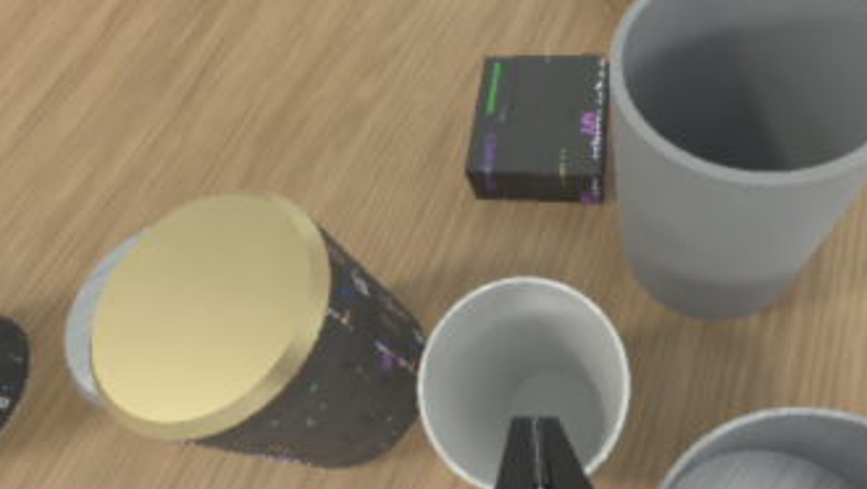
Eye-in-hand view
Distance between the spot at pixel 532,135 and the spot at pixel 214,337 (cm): 15.7 centimeters
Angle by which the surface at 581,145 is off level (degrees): 0°
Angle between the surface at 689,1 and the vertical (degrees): 0°
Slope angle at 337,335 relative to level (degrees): 90°
